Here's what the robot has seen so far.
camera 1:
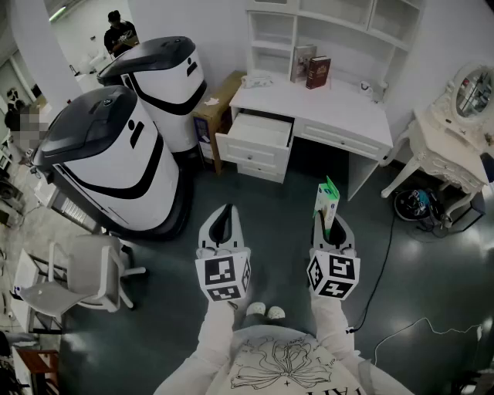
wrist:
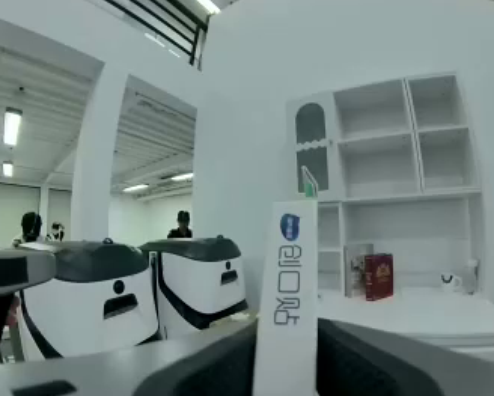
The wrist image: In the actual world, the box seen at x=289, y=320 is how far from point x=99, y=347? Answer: ~94.4 cm
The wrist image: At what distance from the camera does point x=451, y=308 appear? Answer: ~64.3 cm
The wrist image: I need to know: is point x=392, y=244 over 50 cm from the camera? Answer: yes
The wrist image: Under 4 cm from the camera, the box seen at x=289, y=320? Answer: no
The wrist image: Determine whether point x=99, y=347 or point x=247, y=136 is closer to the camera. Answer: point x=99, y=347
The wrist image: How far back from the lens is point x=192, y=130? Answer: ~330.1 cm
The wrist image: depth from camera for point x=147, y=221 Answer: ~663.6 cm
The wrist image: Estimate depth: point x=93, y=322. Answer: ~70.0 cm
